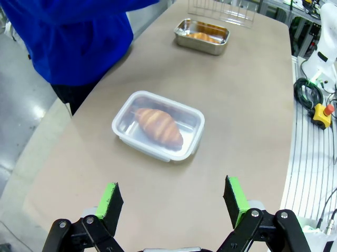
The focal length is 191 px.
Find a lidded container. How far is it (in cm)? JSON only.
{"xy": [158, 127], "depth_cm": 43.2}
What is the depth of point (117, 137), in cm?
47.0
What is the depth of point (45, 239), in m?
1.050
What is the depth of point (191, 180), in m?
0.415
